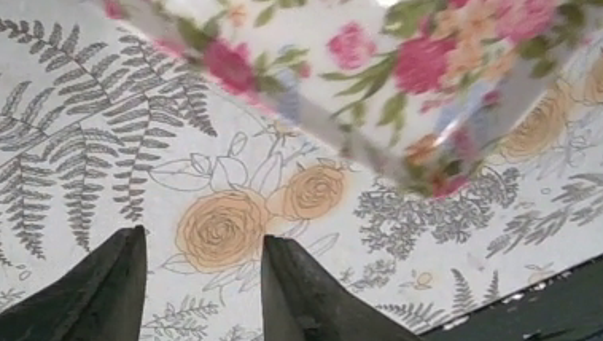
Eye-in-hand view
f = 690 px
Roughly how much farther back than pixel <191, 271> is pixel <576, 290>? About 11.8 cm
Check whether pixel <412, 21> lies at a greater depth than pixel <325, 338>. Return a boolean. True
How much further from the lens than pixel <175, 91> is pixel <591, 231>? About 14.0 cm
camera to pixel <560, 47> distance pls About 29.3 cm
